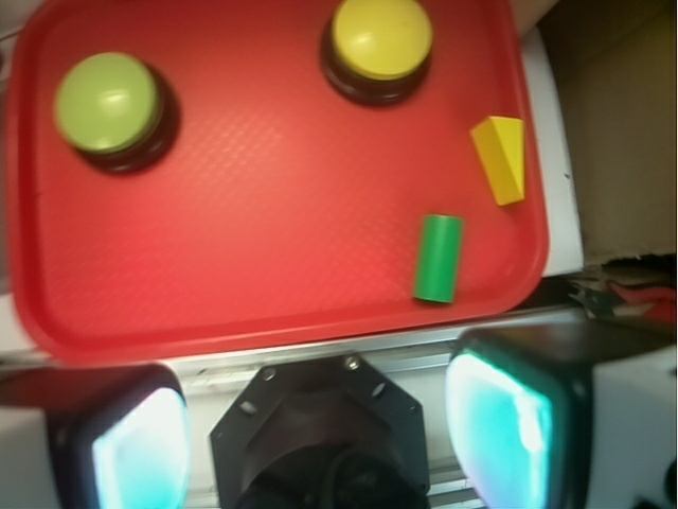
- camera-to-pixel column 377, row 63 distance (centimetres): 25.3
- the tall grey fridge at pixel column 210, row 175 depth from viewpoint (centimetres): Tall grey fridge not found
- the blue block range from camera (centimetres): No blue block in view
- distance camera to pixel column 351, row 81 (centimetres): 26.9
- green button position in the image: column 109, row 106
- tray pixel: column 266, row 266
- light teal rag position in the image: Not in frame
- depth to the yellow wedge block (centimetres): 26.7
- green cylinder pixel: column 436, row 258
